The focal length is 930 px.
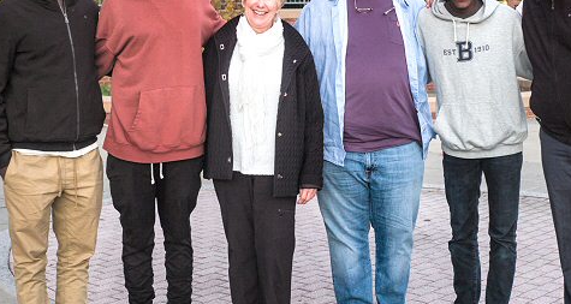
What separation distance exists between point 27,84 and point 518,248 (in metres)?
4.01

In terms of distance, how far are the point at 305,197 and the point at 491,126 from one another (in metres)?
0.96

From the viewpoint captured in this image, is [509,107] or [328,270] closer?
[509,107]

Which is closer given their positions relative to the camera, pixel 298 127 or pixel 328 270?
pixel 298 127

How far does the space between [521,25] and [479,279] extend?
1.33m

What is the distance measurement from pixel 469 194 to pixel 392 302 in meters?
0.71

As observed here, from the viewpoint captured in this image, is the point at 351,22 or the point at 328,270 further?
the point at 328,270

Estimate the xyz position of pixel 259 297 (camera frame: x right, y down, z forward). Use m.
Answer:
(-0.13, 0.73, 4.69)

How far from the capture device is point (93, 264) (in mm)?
6543

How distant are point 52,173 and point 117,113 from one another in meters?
0.41

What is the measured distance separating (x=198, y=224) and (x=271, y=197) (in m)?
3.42

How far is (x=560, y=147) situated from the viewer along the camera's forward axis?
4.32 metres

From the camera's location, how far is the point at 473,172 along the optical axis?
4619 millimetres

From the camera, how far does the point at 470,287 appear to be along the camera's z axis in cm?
478

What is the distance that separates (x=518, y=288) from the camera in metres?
5.79

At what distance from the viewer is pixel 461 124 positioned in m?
4.52

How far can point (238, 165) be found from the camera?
4495mm

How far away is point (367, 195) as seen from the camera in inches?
188

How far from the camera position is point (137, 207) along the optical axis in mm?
4541

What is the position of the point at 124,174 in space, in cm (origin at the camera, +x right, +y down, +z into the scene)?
(-77, 11, 449)

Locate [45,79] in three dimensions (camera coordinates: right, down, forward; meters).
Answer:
(-1.10, -0.33, 4.27)
